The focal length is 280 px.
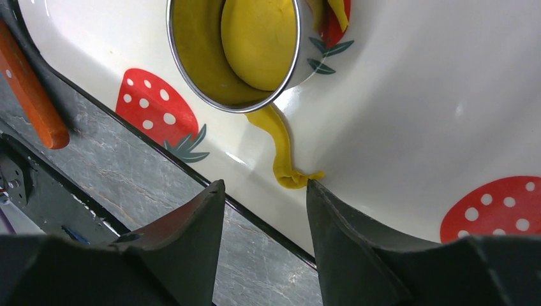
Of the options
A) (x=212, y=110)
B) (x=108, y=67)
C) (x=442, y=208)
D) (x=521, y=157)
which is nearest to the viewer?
(x=521, y=157)

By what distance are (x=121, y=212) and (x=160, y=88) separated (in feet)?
0.491

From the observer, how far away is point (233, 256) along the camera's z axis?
21.1 cm

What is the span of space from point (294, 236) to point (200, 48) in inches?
4.59

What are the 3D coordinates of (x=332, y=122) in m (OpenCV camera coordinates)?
(0.031, -0.015, 0.134)

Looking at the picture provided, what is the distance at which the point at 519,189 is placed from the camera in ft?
0.361

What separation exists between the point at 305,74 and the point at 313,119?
0.026 metres

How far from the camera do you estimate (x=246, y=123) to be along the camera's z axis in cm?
15.7

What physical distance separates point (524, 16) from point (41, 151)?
38.5cm

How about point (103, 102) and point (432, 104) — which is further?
point (103, 102)

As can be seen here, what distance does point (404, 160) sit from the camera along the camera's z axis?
0.413 ft

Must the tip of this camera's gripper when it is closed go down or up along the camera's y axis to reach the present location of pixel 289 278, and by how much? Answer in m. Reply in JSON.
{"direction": "down", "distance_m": 0.070}

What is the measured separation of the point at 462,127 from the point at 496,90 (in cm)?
1.7

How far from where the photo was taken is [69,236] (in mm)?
327

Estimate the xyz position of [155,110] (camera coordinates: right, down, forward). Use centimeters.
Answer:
(-7.6, -2.9, 18.3)

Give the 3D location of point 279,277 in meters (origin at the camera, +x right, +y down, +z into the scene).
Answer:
(0.007, 0.088, 0.197)

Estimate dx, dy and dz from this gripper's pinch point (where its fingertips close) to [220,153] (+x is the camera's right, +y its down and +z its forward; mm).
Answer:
(-29, -18, 24)

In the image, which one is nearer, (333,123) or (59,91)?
(333,123)

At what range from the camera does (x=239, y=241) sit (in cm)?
20.1

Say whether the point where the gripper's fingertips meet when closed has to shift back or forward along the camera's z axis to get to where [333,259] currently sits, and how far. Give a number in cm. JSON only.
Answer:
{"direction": "back", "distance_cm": 5.7}

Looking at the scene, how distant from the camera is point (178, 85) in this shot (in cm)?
16.8

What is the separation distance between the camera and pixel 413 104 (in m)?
0.116

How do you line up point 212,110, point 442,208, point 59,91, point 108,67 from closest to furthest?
point 442,208
point 212,110
point 108,67
point 59,91

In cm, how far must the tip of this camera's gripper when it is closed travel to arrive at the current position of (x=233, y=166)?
3.2

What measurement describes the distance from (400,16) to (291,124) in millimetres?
67

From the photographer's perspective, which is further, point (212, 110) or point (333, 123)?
point (212, 110)

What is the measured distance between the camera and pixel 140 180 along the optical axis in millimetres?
228
